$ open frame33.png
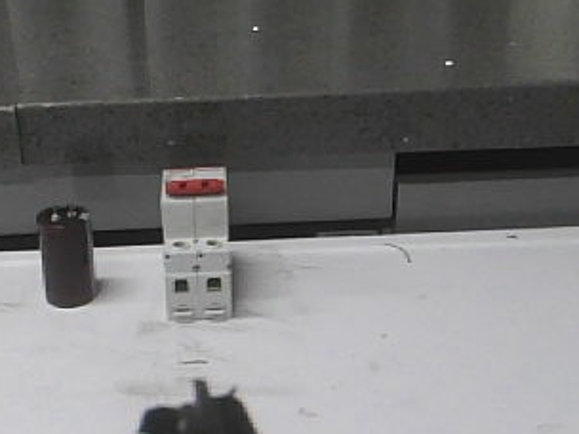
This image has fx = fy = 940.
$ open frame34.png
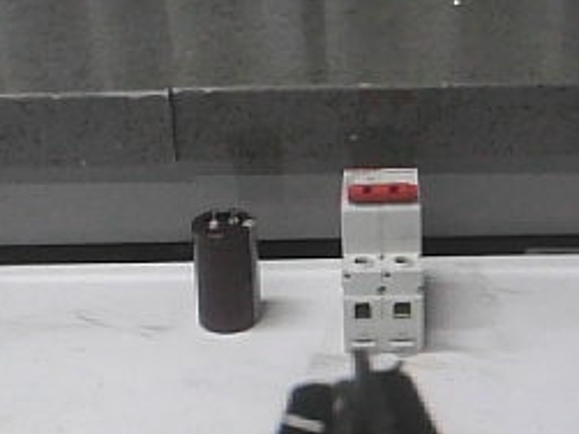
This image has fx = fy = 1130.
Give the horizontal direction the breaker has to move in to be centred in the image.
left
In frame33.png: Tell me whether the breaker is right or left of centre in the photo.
left
